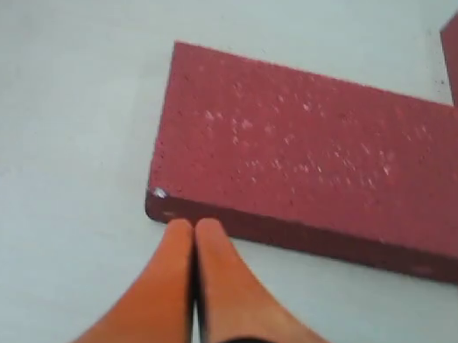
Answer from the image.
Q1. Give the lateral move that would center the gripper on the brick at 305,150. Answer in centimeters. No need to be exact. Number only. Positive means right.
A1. 8

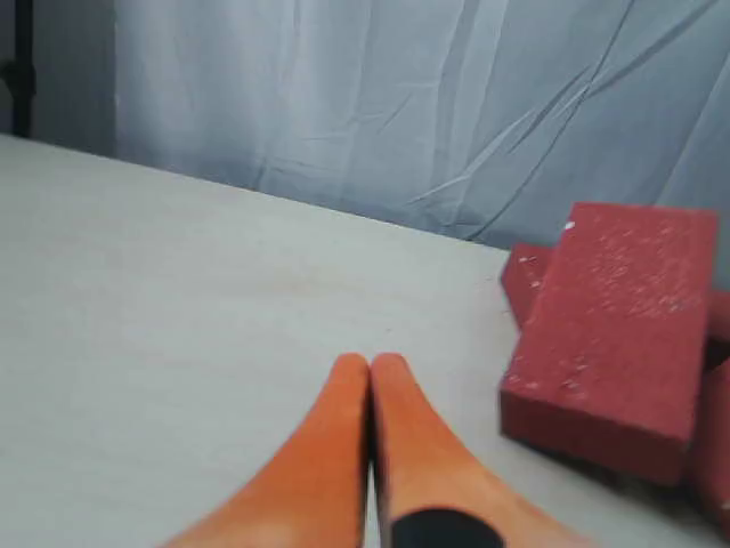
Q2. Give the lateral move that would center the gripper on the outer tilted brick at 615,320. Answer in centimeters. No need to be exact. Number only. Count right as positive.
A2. 18

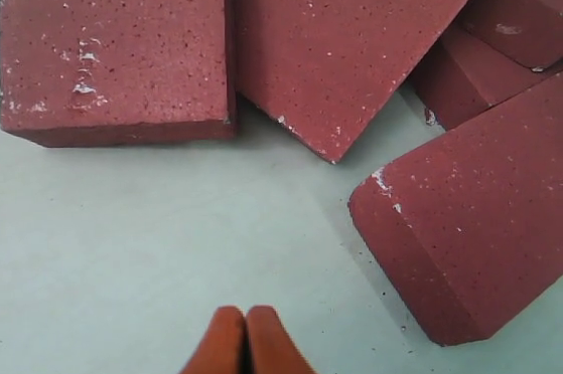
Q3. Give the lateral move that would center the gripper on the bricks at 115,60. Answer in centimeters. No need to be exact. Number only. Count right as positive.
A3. -7

